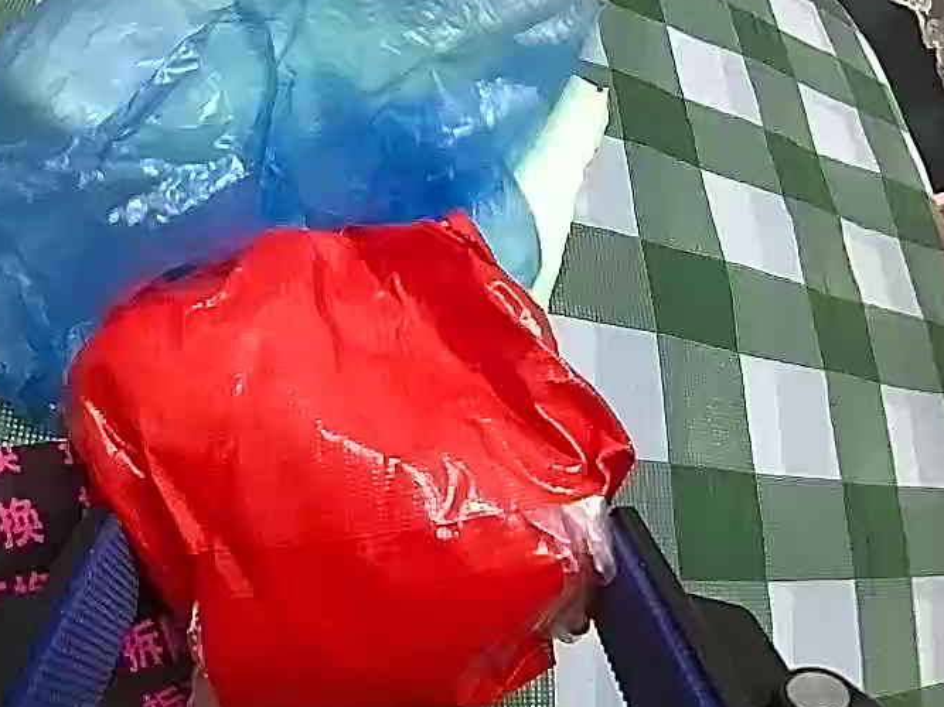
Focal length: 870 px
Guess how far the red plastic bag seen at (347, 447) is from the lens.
About 10.4 cm.
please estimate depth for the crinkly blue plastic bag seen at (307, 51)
About 11.7 cm.
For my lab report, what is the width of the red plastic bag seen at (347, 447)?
About 6.1 cm.
